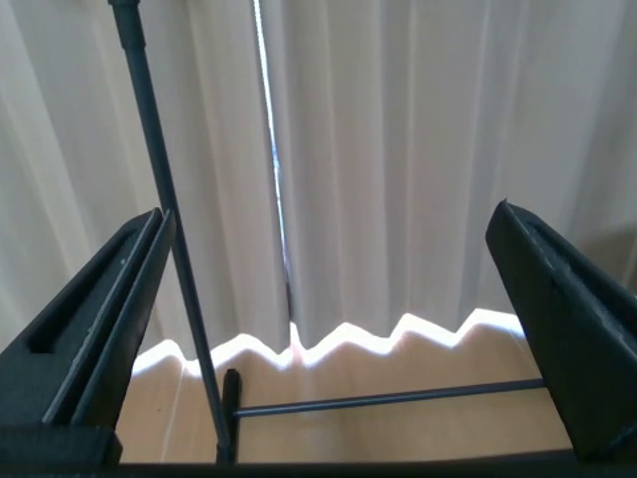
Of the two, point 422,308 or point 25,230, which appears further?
point 422,308

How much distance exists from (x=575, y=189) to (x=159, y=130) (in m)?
0.821

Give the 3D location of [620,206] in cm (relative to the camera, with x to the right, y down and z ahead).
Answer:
(62.9, -6.8, 93.9)

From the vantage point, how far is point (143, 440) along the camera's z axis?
0.889m

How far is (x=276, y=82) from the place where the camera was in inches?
29.51

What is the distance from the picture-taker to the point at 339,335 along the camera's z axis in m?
1.089

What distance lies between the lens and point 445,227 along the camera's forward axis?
936mm

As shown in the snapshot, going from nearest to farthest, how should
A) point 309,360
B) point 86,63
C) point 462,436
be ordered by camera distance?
1. point 86,63
2. point 462,436
3. point 309,360

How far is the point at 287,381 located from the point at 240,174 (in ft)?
1.612

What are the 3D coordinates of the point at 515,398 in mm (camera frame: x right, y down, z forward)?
(409, 334, 929)

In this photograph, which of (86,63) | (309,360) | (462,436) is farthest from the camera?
(309,360)

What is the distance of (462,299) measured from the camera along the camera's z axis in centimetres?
102.8

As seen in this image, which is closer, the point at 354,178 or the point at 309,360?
the point at 354,178

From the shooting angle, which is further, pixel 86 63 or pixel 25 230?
pixel 25 230

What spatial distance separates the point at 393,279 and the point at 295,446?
0.410 meters

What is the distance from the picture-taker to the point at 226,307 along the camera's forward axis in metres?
1.034

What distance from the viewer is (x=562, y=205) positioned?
3.068 ft

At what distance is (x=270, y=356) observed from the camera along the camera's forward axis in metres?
1.067

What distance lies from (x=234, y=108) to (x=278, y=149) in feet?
0.356

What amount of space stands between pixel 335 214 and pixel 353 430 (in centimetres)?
44.6

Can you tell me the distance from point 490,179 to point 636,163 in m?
0.283

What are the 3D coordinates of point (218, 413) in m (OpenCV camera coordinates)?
(-0.184, 0.316, 0.781)

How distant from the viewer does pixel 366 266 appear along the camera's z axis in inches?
38.39
